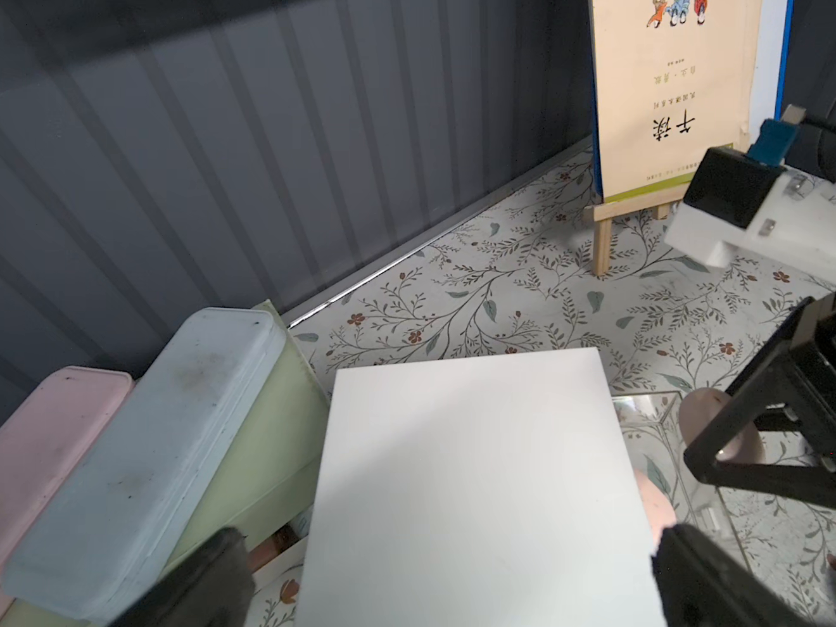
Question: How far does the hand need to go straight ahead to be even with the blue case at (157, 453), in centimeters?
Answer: Around 14.2cm

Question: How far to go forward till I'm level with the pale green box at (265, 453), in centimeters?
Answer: Around 15.9cm

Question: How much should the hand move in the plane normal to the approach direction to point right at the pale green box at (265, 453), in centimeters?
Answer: Left: 12.8cm, then down: 13.1cm

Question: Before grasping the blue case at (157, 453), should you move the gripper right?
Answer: Nope

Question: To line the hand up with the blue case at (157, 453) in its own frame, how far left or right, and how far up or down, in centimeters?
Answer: Left: 18.7cm, then down: 11.4cm

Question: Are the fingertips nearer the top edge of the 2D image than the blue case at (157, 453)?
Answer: Nope

